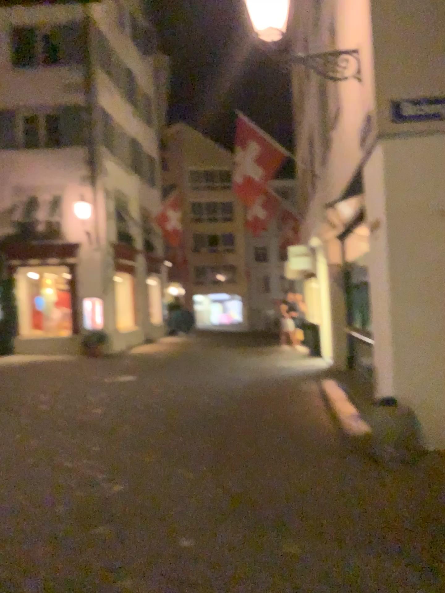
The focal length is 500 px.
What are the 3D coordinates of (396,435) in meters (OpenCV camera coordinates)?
(1.58, 1.32, 4.55)

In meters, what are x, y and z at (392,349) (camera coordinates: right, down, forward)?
(1.62, 0.57, 4.78)

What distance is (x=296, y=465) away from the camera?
4.36 m

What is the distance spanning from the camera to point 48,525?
341 cm

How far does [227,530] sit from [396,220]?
3190mm

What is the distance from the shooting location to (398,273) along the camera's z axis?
4750 mm

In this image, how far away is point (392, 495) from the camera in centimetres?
370

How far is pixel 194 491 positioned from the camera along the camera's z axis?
3918mm

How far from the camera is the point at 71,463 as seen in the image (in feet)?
15.1

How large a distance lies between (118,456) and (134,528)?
1.49 m

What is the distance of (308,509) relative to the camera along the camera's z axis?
3527 mm

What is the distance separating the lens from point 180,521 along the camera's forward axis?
11.2ft

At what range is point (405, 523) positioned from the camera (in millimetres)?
3301

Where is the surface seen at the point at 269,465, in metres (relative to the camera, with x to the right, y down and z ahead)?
(0.41, 1.54, 4.39)
